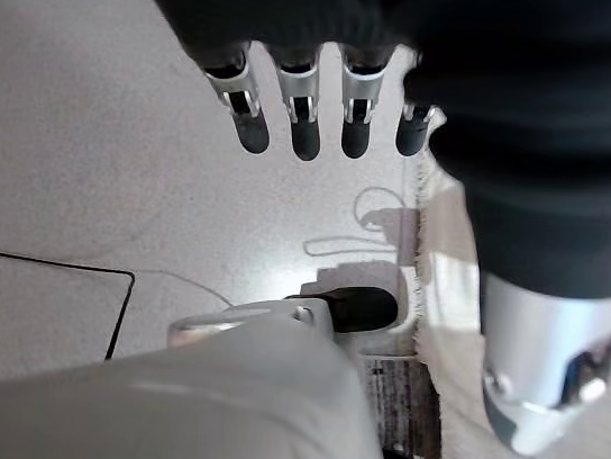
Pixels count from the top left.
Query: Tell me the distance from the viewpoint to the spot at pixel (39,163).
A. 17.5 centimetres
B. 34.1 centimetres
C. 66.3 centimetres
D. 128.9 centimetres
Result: C
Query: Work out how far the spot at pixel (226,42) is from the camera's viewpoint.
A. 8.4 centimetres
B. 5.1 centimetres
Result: A
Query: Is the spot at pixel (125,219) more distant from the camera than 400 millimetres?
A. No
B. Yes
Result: B
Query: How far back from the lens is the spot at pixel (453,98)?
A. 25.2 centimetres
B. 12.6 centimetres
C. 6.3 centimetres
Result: C
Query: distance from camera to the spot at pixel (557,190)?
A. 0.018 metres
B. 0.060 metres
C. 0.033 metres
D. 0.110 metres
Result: B
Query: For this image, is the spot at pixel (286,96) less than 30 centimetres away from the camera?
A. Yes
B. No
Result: A
